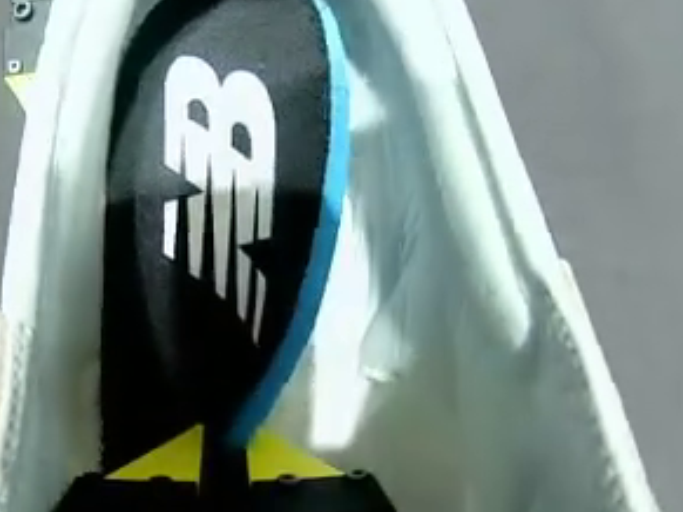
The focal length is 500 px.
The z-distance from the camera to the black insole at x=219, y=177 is 10.5 cm.
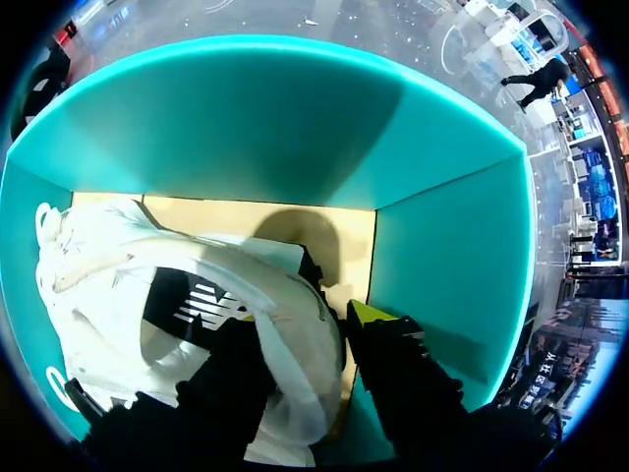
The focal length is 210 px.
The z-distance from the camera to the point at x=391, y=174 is 9.0 cm.
